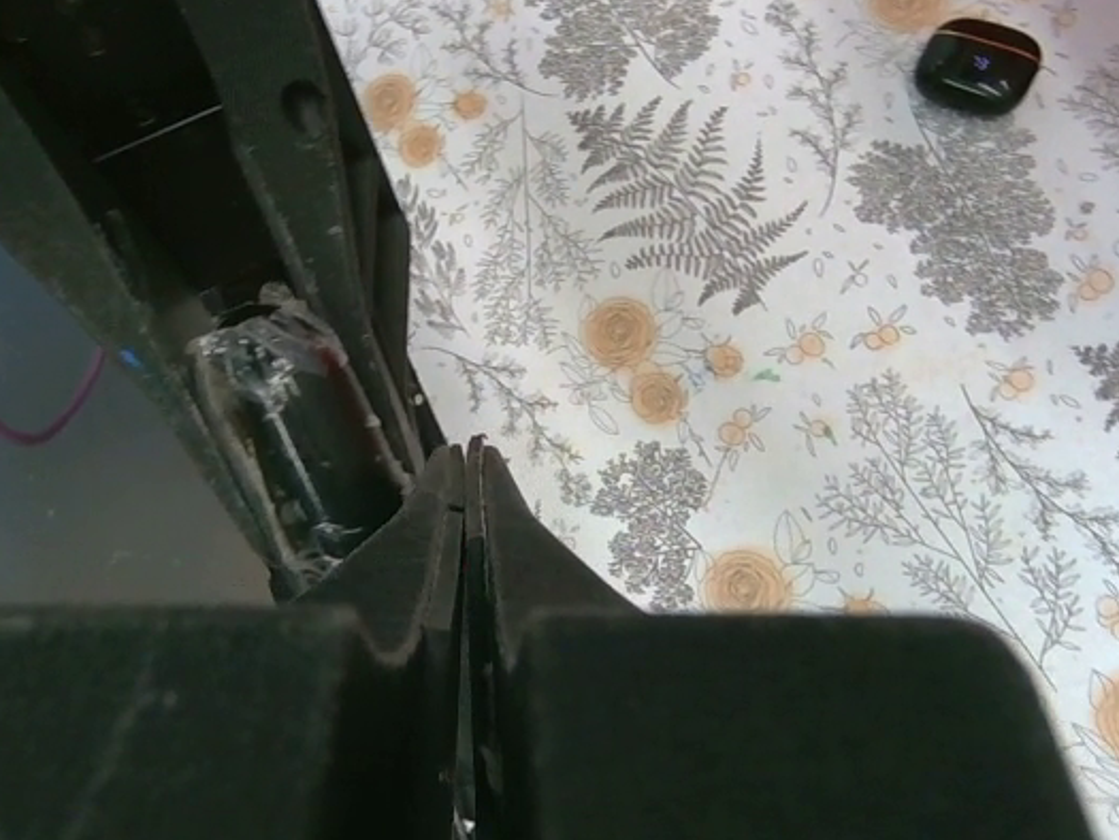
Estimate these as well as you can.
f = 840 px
Please work out how wide the black oval charging case is. Tell me briefly.
Answer:
About 0.050 m across.
Work out how far the black oval charging case is from the camera's viewpoint. Tell me briefly.
Answer:
Around 0.411 m.
